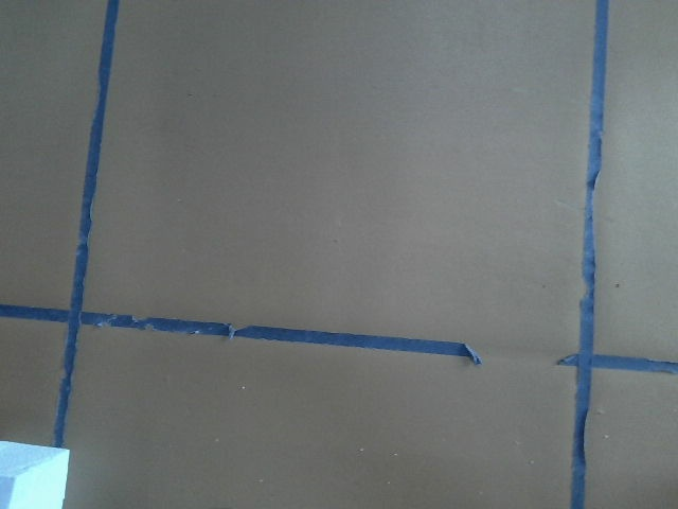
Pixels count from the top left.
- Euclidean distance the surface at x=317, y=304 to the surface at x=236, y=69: 20 cm.
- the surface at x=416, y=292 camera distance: 37 cm.
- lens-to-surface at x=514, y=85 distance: 39 cm.
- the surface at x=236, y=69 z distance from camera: 40 cm.
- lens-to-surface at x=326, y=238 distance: 38 cm.
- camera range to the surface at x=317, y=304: 38 cm.
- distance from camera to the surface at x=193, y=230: 39 cm.
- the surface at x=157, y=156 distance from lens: 40 cm.
